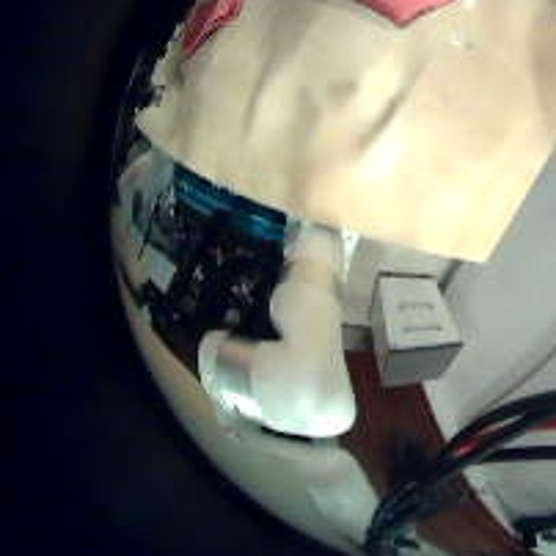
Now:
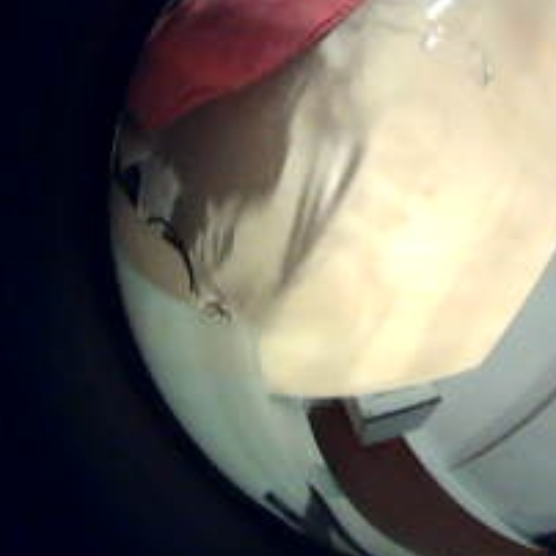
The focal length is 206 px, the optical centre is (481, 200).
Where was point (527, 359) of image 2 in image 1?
[539, 308]
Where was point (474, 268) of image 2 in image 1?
[473, 154]
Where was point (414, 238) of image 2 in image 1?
[437, 121]
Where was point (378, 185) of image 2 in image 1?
[422, 92]
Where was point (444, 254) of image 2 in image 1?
[453, 136]
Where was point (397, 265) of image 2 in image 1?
[428, 135]
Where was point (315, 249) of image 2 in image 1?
[392, 117]
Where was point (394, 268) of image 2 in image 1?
[426, 136]
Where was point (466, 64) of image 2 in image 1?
[461, 42]
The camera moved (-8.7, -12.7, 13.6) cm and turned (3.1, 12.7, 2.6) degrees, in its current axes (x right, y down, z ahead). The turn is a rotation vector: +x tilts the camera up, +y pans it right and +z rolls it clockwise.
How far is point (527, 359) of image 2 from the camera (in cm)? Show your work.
Same point in image 1: (539, 308)
Lens distortion: too large to triangulate
Depth ~ 66.6 cm
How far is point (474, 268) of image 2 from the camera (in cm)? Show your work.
Same point in image 1: (473, 154)
Lens distortion: small
Corrected for the turn = (473, 154) rotated by (-3.1, -12.7, -2.6) degrees = (425, 166)
Parallax in y = 166 - 268 = -102 px
Pixels from centre = 166 - 200 = -34 px
Depth = (focal length * move down - pixels from centre * move ahead) / parallax = (206 * (-12.7) - (-34) * 13.6) / (-102) = (-2616.2 - (-462.4)) / (-102) = -2153.8 / (-102) = 21.1 cm
